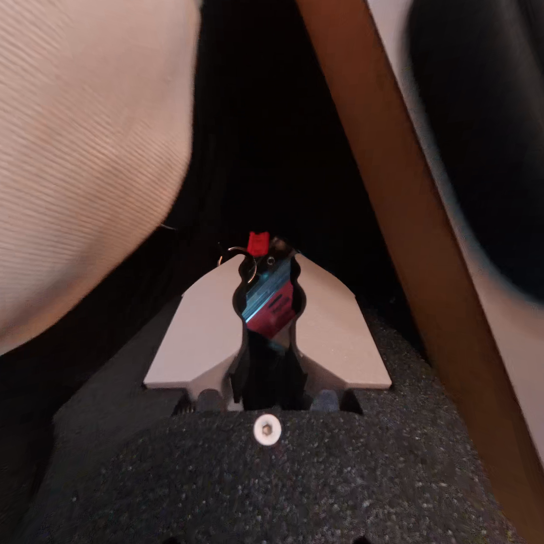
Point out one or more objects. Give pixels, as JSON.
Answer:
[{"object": "metal ring", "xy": [236, 248]}]

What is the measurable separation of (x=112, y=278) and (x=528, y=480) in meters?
0.19

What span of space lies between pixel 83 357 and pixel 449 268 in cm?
18.9

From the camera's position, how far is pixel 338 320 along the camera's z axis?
0.08 metres

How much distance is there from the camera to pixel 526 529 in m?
0.07

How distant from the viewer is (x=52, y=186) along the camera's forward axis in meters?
0.07

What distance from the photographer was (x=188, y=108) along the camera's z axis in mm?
91

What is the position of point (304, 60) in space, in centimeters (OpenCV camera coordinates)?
(1.6, -10.6, 11.4)

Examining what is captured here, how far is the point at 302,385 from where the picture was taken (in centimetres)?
7.6

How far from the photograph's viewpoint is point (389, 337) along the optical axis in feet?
0.25

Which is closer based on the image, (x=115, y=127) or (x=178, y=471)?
(x=178, y=471)

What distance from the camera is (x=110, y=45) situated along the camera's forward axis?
6.6cm

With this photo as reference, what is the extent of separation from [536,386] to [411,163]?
0.07 m

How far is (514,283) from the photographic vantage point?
61 mm

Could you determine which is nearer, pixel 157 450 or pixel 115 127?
pixel 157 450

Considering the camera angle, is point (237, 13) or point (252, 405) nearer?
point (237, 13)

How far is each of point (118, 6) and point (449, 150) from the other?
101 millimetres

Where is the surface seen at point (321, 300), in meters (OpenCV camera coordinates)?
(0.020, 0.012, 0.093)
